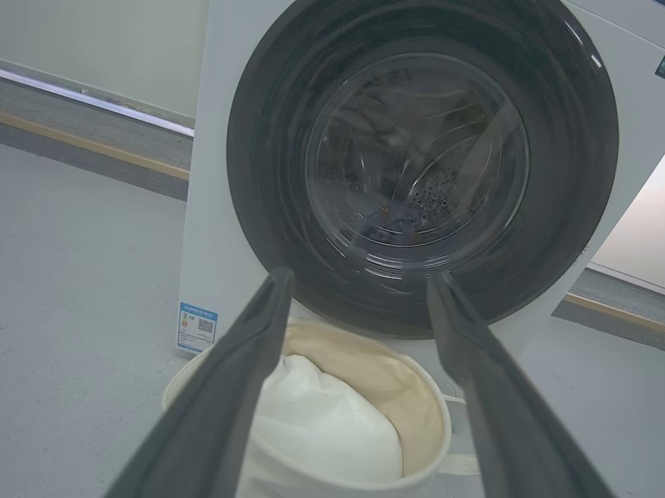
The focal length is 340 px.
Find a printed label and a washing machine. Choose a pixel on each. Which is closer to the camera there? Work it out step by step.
Printed label: pixel (196, 336), depth ≈ 63.1 cm
Washing machine: pixel (436, 133), depth ≈ 46.6 cm
Depths: 46.6 < 63.1
Closer to the camera: washing machine
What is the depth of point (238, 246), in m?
0.53
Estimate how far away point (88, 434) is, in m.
0.51
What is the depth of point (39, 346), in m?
0.62
